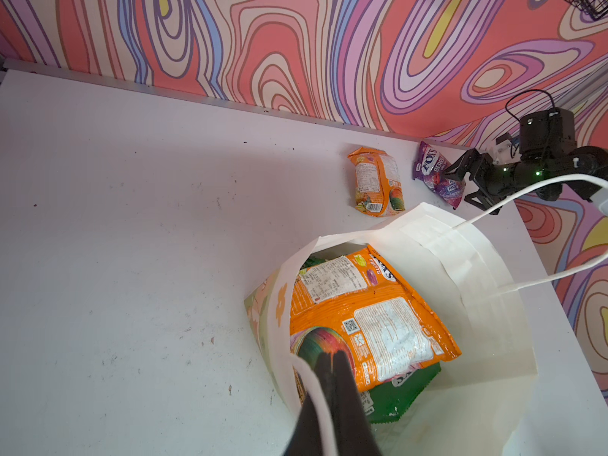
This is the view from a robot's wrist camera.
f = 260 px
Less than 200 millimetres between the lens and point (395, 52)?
nope
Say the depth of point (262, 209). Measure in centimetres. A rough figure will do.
The depth is 46 centimetres.
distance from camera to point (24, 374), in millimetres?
Around 312 millimetres.
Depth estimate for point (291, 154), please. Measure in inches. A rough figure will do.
I'd say 21 inches.
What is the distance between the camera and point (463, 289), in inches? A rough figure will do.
The camera is 10 inches from point (463, 289).
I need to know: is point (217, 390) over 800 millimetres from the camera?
nope
